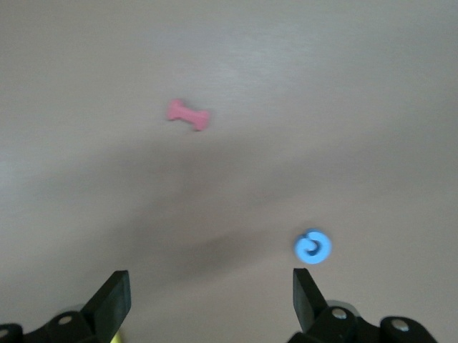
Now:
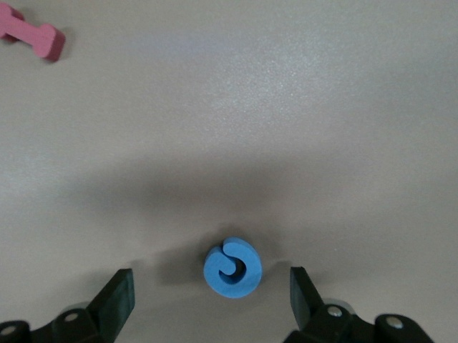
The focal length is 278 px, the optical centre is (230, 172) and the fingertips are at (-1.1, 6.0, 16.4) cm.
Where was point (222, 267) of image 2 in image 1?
[306, 246]
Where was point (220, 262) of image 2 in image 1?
[304, 244]
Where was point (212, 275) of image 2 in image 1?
[299, 251]
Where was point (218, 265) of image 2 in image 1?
[303, 245]
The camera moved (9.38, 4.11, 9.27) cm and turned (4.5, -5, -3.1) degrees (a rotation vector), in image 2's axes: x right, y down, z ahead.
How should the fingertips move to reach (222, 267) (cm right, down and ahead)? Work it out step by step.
Same point in image 1: (306, 246)
Lens distortion: small
Corrected for the turn = (306, 246) rotated by (-4.5, 5, 3.1) degrees = (330, 277)
Parallax in x = 330 - 222 = 108 px
Pixels from centre = 330 - 230 = 100 px
Depth = (focal length * move right - pixels from centre * move ahead) / parallax = (278 * 9.38 - 100 * 9.27) / 108 = (2607.64 - 927) / 108 = 1680.64 / 108 = 15.6 cm
Right of the camera = (x - centre x) * depth / focal length = (222 - 230) * 15.6 / 278 = -0.4 cm
Down from the camera = (y - centre y) * depth / focal length = (267 - 172) * 15.6 / 278 = 5.3 cm
Offset = (right, down, depth) - fingertips = (-0.4, 5.3, 15.6) - (-1.1, 6.0, 16.4) = (0.7, -0.7, -0.8) cm
Is that point where the fingertips would close? yes
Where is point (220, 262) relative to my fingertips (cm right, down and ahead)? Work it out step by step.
Same point in image 1: (304, 244)
Lens distortion: small
Corrected for the turn = (304, 244) rotated by (-4.5, 5, 3.1) degrees = (328, 275)
Parallax in x = 328 - 220 = 108 px
Pixels from centre = 328 - 230 = 98 px
Depth = (focal length * move right - pixels from centre * move ahead) / parallax = (278 * 9.38 - 98 * 9.27) / 108 = (2607.64 - 908.46) / 108 = 1699.18 / 108 = 15.7 cm
Right of the camera = (x - centre x) * depth / focal length = (220 - 230) * 15.7 / 278 = -0.6 cm
Down from the camera = (y - centre y) * depth / focal length = (262 - 172) * 15.7 / 278 = 5.1 cm
Offset = (right, down, depth) - fingertips = (-0.6, 5.1, 15.7) - (-1.1, 6.0, 16.4) = (0.5, -0.9, -0.7) cm
Is that point where the fingertips would close? yes
